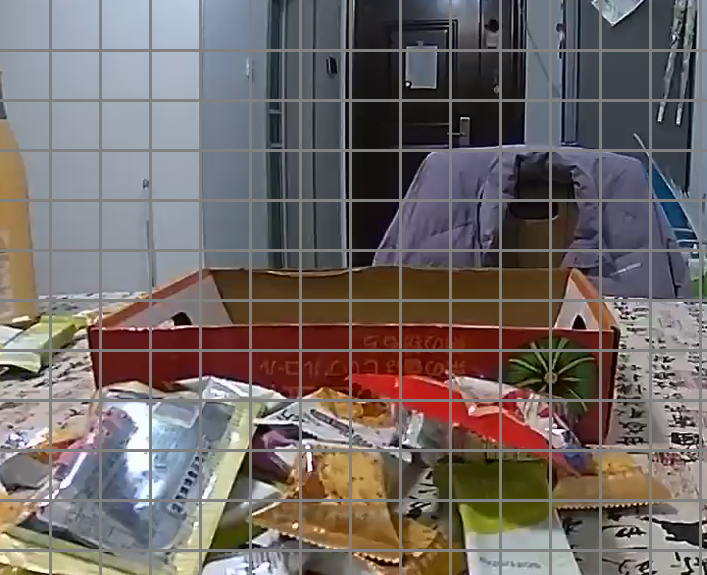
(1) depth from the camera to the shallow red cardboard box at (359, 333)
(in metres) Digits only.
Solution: 0.44
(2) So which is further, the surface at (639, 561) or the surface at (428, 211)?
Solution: surface at (428, 211)
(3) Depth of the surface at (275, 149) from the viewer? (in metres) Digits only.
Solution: 4.05
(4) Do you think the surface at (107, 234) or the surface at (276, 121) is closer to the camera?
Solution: surface at (107, 234)
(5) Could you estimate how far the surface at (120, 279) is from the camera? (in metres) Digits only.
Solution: 3.21
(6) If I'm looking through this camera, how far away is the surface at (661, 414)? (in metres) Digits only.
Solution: 0.48
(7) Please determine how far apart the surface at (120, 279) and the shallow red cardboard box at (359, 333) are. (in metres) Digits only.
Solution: 2.95
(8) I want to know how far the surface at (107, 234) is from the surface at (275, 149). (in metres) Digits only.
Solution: 1.19
